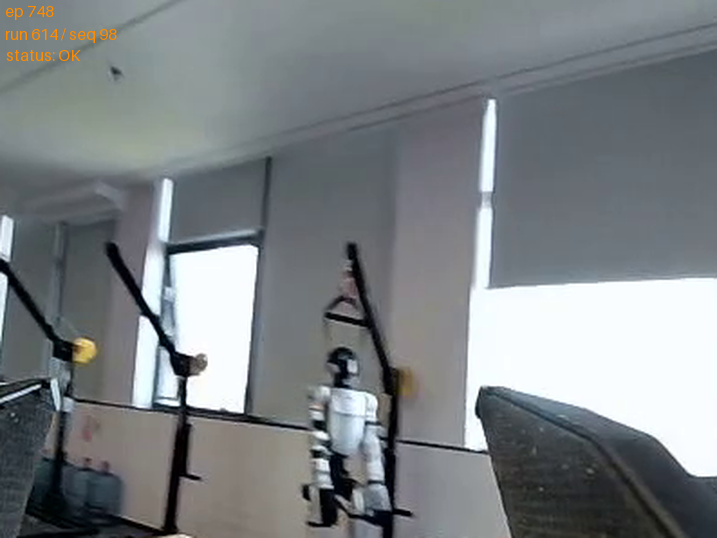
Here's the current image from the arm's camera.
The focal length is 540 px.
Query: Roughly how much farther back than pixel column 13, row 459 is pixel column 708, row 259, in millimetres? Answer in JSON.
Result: {"answer_mm": 2104}
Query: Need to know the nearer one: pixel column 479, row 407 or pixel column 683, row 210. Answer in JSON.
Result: {"answer": "pixel column 479, row 407"}
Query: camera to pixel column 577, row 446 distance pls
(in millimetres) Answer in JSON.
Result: {"answer_mm": 72}
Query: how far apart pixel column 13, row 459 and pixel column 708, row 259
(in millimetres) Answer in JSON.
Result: {"answer_mm": 2463}
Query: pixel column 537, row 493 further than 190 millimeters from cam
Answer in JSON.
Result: {"answer": false}
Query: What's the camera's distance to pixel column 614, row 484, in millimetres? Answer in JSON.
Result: {"answer_mm": 64}
